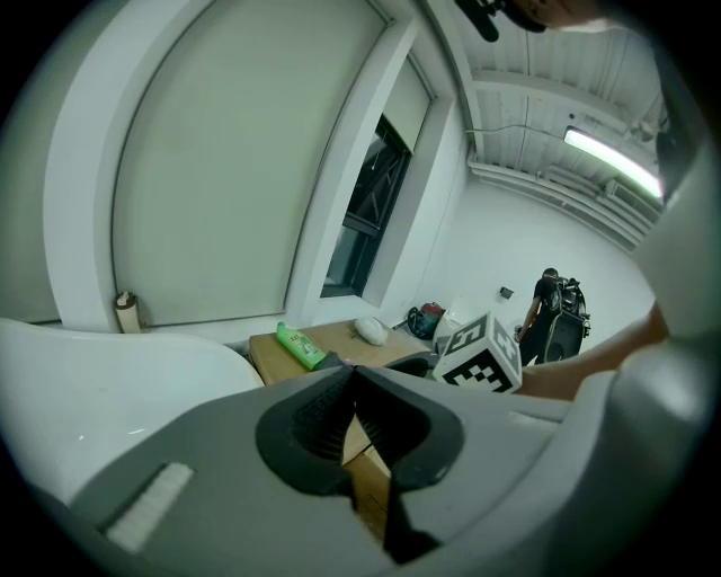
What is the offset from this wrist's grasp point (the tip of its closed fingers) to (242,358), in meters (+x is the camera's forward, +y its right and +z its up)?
(0.364, -0.391, -0.190)

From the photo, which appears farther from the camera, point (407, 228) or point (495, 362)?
point (407, 228)

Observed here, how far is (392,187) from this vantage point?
1.398m

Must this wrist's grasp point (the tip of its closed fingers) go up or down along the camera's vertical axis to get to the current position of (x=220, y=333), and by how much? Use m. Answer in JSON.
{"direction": "down", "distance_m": 0.158}

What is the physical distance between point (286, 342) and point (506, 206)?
314.4 centimetres

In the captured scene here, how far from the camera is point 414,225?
138.9 centimetres

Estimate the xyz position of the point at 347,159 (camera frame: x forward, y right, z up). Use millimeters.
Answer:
(653, -48, 562)

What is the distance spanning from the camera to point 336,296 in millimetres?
1505

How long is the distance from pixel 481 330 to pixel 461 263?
269.8cm

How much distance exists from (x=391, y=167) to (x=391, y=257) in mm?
854

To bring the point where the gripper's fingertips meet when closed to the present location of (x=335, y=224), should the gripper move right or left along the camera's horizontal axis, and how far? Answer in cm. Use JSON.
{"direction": "left", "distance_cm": 11.7}

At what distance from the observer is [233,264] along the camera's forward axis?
656 millimetres

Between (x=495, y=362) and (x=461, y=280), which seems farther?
(x=461, y=280)

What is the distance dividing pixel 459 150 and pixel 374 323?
2196mm

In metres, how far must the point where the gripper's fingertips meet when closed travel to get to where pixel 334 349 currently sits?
0.605

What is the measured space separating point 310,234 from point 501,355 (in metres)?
0.830

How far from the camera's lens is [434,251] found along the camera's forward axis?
2104mm

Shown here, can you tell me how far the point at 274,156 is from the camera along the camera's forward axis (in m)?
0.579

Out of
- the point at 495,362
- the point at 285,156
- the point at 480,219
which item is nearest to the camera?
the point at 495,362

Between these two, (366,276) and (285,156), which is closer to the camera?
(285,156)

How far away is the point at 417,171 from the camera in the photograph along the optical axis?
128.8 centimetres

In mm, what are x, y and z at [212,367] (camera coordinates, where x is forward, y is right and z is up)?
(440, -498, -282)

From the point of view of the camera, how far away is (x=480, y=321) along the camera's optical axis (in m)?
0.160

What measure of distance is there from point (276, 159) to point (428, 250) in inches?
70.70

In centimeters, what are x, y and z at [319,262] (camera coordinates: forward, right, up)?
(79.7, -18.7, 11.3)

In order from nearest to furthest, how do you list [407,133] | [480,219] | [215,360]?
[215,360] < [407,133] < [480,219]

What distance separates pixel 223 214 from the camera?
542 mm
